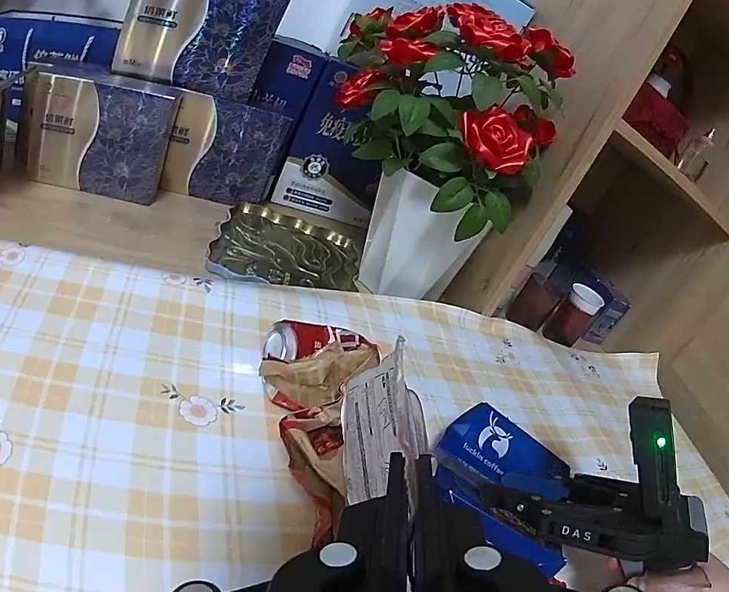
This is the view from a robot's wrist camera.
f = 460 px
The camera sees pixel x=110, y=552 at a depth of 217 millimetres.
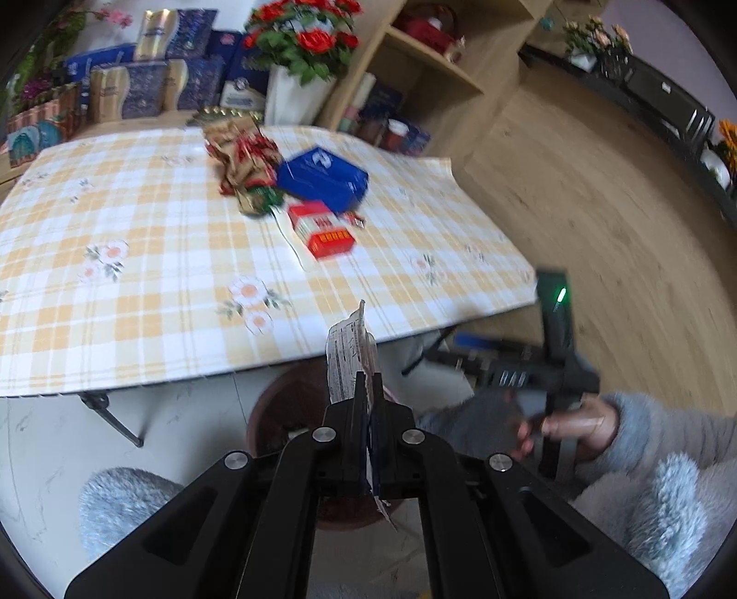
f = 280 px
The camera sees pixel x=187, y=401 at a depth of 578 millimetres.
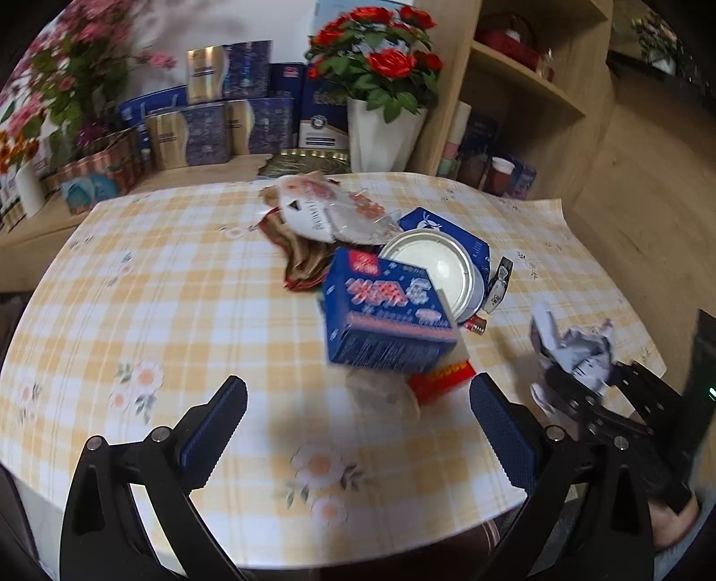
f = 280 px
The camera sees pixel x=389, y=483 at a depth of 174 millimetres.
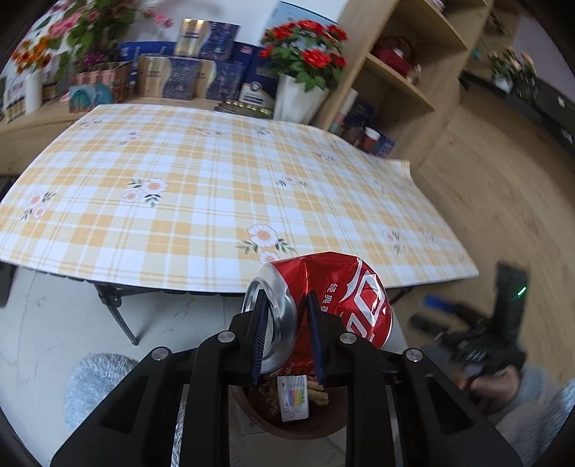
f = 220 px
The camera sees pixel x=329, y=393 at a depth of 399 millimetres.
